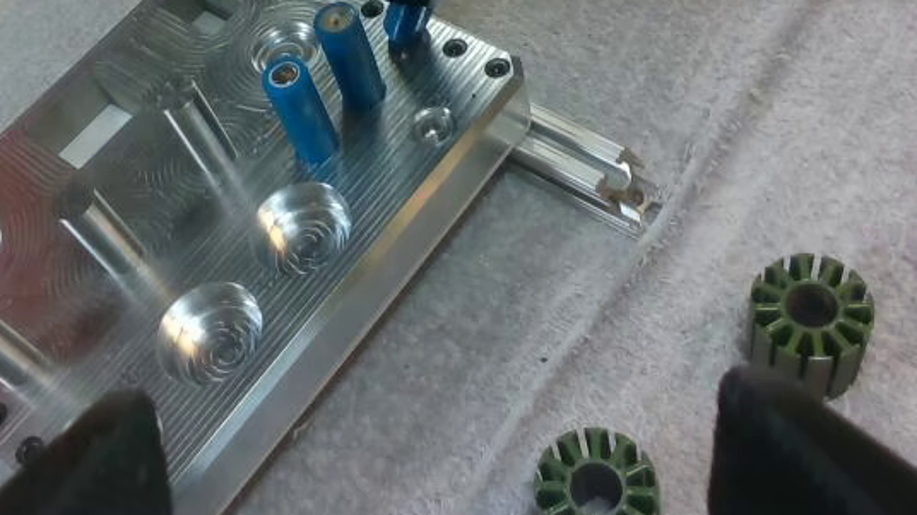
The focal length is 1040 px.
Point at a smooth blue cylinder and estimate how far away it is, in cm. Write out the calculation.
Pixel: (341, 35)
Edges: (330, 63), (372, 48)
Apparent size = √((372 - 330)² + (63 - 48)²) = 45 px
Real size ≈ 1.8 cm
Depth = focal length · real size / apparent size = 1040 · 1.8 / 45 = 41.6 cm
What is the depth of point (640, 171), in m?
0.444
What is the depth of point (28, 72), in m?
0.570
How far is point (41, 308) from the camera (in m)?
0.407
